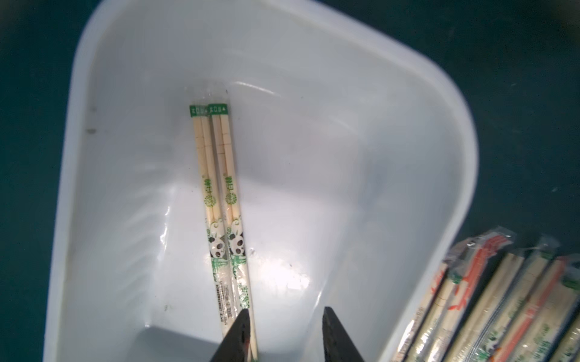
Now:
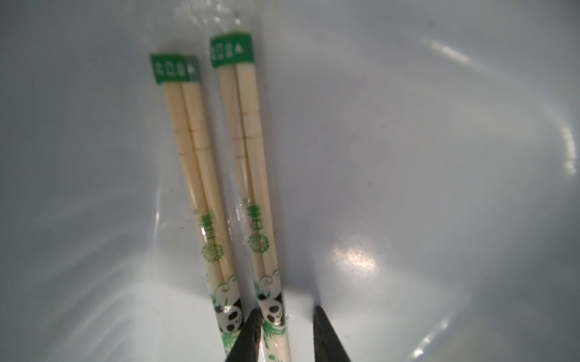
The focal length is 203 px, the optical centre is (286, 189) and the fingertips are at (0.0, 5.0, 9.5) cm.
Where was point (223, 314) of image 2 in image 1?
[213, 243]
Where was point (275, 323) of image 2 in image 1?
[241, 254]
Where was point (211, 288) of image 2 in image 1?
[208, 223]
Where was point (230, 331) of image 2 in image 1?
[217, 256]
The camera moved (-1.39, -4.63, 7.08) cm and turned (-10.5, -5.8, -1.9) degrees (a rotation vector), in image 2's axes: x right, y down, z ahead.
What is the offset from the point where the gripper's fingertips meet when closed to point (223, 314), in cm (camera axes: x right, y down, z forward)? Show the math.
Same point in image 1: (213, 243)
Lens distortion: small
Without the rotation = (213, 243) rotated by (10.5, 5.8, 1.9) degrees = (236, 202)
Parallax in y = 202 − 314 = -112 px
Pixels from centre = 202 − 189 = 13 px
Depth = (focal length × move down − pixels from centre × move ahead) ÷ parallax = (203 × (-4.63) − 13 × 7.08) ÷ (-112) = (-939.89 − 92.04) ÷ (-112) = -1031.93 ÷ (-112) = 9.2 cm
Right of the camera ≈ -2.9 cm
Down from the camera ≈ 5.3 cm
From the fingertips = (right, down, depth) − fingertips = (-2.9, 5.3, 9.2) − (0.0, 5.0, 9.5) = (-2.9, 0.3, -0.3) cm
Between the fingers? maybe
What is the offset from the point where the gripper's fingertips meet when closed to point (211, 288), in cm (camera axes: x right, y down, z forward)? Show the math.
Same point in image 1: (208, 223)
Lens distortion: small
Without the rotation = (208, 223) rotated by (10.5, 5.8, 1.9) degrees = (231, 183)
Parallax in y = 183 − 288 = -105 px
Pixels from centre = 183 − 189 = -6 px
Depth = (focal length × move down − pixels from centre × move ahead) ÷ parallax = (203 × (-4.63) − (-6) × 7.08) ÷ (-105) = (-939.89 − (-42.48)) ÷ (-105) = -897.41 ÷ (-105) = 8.5 cm
Right of the camera ≈ -3.2 cm
Down from the camera ≈ 3.9 cm
From the fingertips = (right, down, depth) − fingertips = (-3.2, 3.9, 8.5) − (0.0, 5.0, 9.5) = (-3.2, -1.1, -1.0) cm
Between the fingers? maybe
